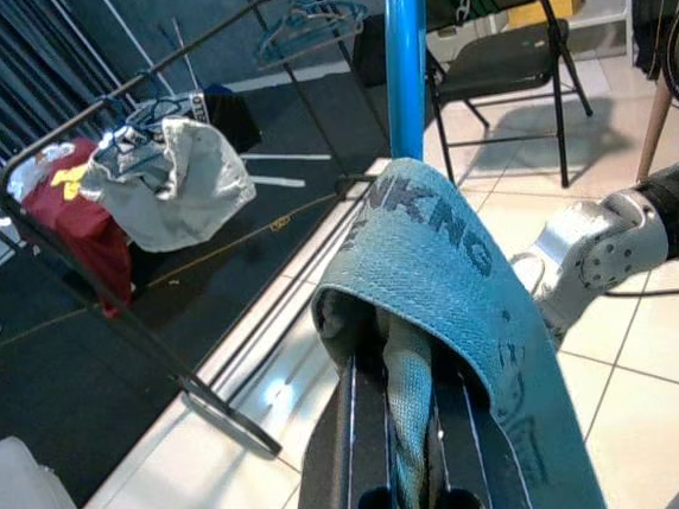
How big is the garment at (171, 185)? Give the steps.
Real size: about 28.3 cm
Edges: (126, 138), (215, 232)
Size in the image = sqrt((215 - 126)^2 + (232 - 138)^2) = 129 px
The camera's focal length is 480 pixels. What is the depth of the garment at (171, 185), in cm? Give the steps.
Distance = focal length * real size / size in the image = 480 * 28.3 / 129 = 105.3 cm
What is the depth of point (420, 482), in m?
0.07
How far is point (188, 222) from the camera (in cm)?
113.8
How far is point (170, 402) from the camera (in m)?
1.58
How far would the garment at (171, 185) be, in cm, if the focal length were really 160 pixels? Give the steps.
Distance = focal length * real size / size in the image = 160 * 28.3 / 129 = 35.1 cm
